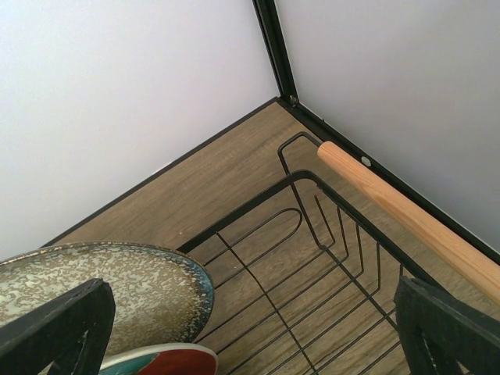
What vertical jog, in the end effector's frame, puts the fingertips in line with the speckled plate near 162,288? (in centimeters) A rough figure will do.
15 centimeters down

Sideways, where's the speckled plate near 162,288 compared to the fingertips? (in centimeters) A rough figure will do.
9 centimeters to the left

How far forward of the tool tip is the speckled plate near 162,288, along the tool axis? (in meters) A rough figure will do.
About 0.16 meters

